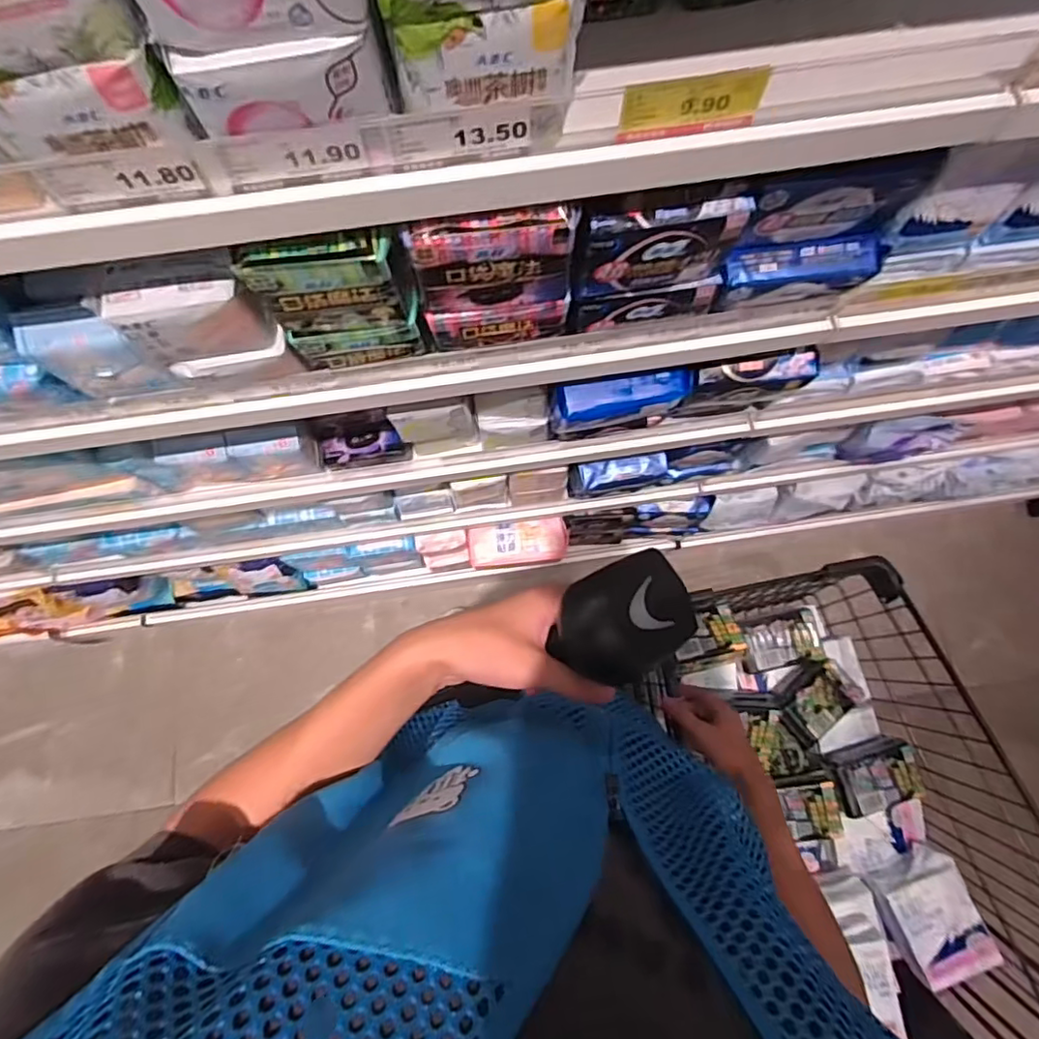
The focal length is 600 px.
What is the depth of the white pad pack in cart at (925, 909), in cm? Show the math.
Edge pixels: (900, 856), (966, 981)
Physical span ≈ 18.5 cm
Span in the image = √((966 − 900)² + (981 − 856)²) = 141 px
Distance = focal length × physical span ÷ span in the image = 600 × 18.5 ÷ 141 = 78.7 cm
